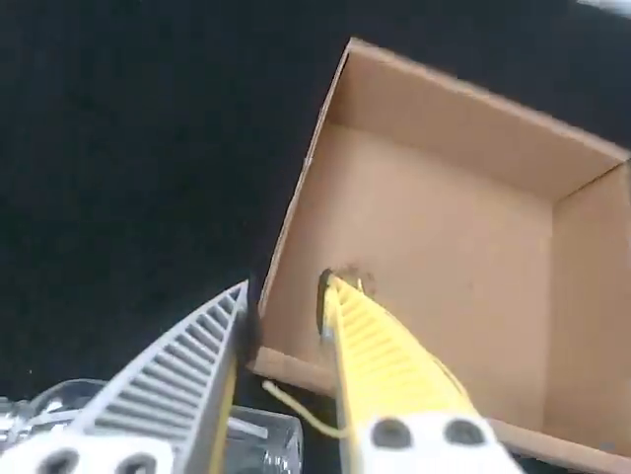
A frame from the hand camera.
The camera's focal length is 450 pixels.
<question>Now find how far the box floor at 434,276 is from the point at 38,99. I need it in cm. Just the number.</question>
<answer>24.4</answer>
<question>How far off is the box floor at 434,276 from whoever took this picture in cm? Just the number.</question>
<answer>24.6</answer>
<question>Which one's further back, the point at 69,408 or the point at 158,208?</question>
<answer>point at 158,208</answer>
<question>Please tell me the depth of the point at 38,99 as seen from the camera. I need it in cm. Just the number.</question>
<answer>25.5</answer>
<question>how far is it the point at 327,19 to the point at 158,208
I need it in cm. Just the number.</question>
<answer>18.2</answer>
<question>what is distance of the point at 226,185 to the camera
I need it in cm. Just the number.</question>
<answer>25.0</answer>
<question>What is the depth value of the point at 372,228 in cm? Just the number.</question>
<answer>24.9</answer>
